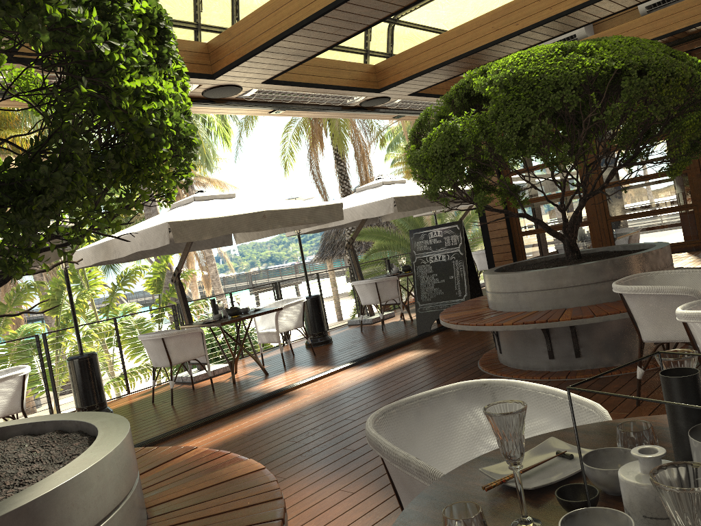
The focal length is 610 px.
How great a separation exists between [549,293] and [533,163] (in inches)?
167

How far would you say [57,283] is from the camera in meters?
11.3

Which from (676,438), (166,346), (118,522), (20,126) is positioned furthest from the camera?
(20,126)

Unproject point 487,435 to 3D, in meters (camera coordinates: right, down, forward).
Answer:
(0.47, 0.63, 2.07)

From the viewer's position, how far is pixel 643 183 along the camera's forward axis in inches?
304

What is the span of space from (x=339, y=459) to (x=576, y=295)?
7.52ft

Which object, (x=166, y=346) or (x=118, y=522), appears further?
(x=166, y=346)

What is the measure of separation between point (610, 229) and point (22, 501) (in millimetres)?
7866

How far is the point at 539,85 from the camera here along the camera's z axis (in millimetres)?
4328

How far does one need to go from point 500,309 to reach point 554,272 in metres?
0.66

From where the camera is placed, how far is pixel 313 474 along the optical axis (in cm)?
369

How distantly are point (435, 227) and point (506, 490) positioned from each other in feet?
22.8

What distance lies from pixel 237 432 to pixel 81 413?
257cm

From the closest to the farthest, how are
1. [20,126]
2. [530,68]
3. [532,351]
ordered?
[530,68]
[532,351]
[20,126]

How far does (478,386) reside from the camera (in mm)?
2112

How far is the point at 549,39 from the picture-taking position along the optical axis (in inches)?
236

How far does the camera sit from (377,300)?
29.7 ft

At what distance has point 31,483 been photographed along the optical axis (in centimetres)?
179

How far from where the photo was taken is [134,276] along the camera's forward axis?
13.4 m

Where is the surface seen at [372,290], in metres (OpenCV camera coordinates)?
(0.33, 0.59, 9.04)

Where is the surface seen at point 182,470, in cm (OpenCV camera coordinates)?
(-71, 92, 256)

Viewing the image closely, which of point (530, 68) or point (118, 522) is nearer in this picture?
point (118, 522)

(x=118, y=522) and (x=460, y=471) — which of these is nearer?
(x=460, y=471)
